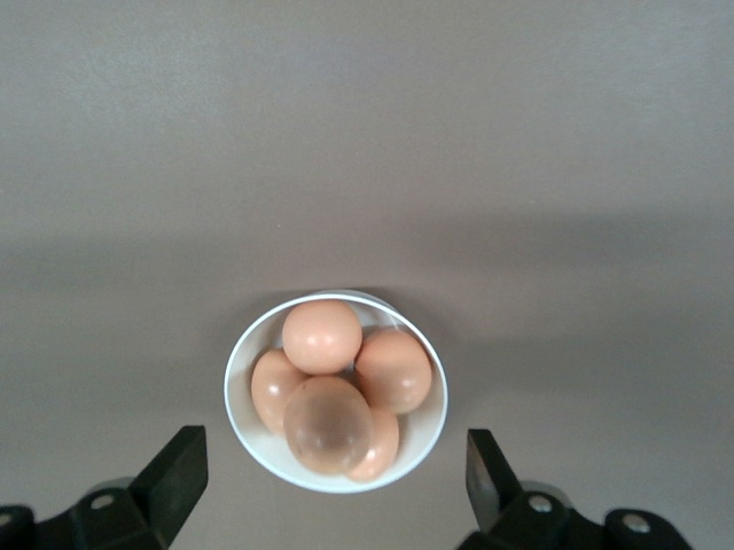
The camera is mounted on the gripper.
What's the range from the camera to pixel column 82, row 120? Answer in centimetres. Reply in plain English.

Its depth is about 24.3 cm.

What's the as-the-crow-flies distance from the bowl located at column 248, row 423 to pixel column 595, row 468? Answer in centimetres. Reply in plain English.

About 23.1 cm apart.

Under 70 cm from the camera, pixel column 595, row 468? Yes or no?

Yes

Say the depth of the bowl located at column 248, row 423. Answer in centimetres. Reply in plain English.

25.4 cm.

